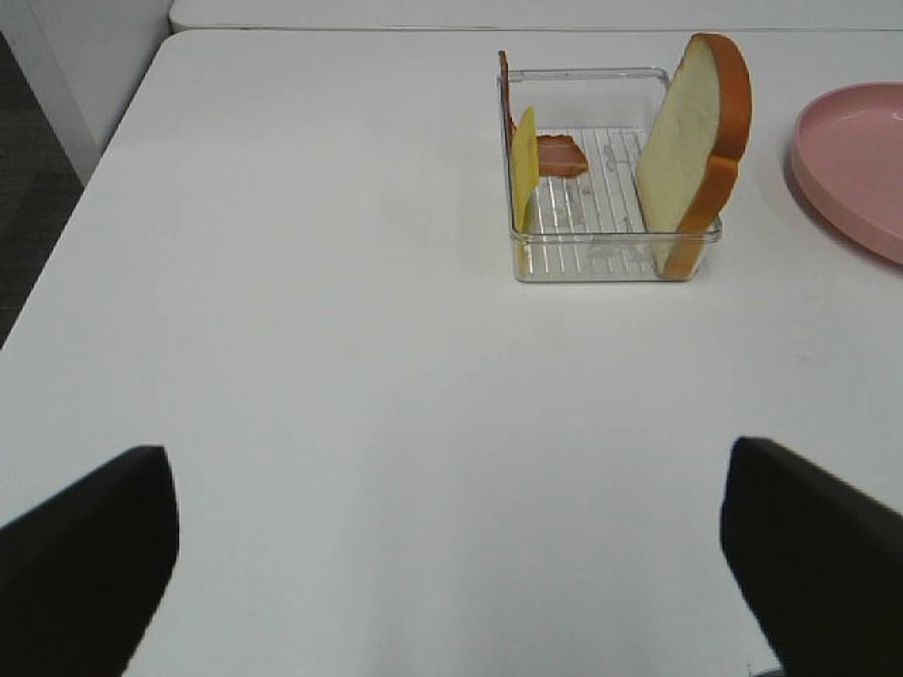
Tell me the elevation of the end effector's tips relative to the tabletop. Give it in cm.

24.0 cm

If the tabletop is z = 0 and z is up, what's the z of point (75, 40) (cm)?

6.9 cm

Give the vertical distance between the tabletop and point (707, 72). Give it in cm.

12.3 cm

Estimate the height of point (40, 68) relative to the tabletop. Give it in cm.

6.5 cm

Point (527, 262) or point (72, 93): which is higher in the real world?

Point (72, 93)

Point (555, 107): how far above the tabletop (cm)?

1.7 cm

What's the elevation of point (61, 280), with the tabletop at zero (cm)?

0.0 cm

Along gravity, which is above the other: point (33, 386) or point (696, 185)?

Point (696, 185)

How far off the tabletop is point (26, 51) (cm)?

8.0 cm

